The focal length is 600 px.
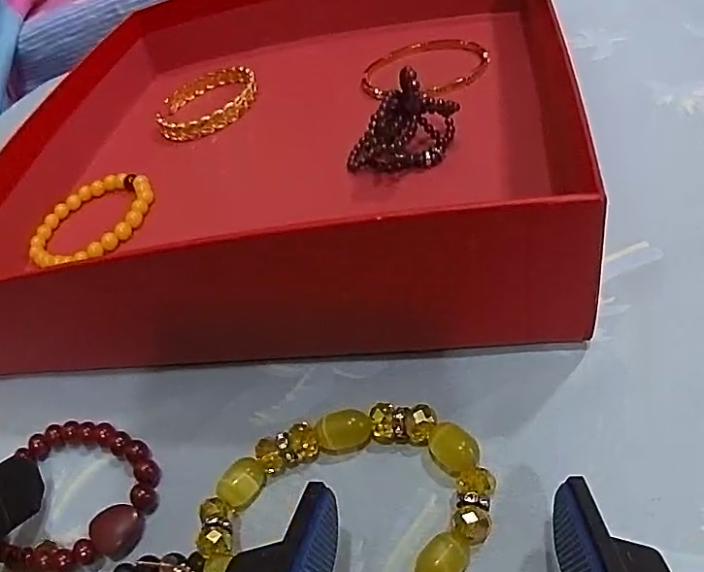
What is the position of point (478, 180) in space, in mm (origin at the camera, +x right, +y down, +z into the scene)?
(44, -38, 211)

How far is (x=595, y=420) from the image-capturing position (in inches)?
5.46

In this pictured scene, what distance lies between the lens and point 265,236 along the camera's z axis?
0.14 m

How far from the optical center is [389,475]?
0.14 metres

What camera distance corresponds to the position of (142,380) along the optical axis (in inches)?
7.44

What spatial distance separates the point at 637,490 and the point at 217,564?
0.334ft

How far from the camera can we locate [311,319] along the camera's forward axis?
15.8 centimetres

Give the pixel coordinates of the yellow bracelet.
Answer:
(347, 431)

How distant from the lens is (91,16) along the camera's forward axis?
47.6 centimetres

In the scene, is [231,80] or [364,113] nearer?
[364,113]

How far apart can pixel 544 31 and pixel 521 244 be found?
13.1cm

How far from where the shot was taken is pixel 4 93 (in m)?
0.49

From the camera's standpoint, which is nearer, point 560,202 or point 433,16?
point 560,202

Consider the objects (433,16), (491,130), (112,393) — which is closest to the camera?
(112,393)

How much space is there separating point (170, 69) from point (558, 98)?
273mm

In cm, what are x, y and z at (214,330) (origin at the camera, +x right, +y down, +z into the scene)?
(-3.9, 1.2, 16.7)

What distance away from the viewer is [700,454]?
124 mm
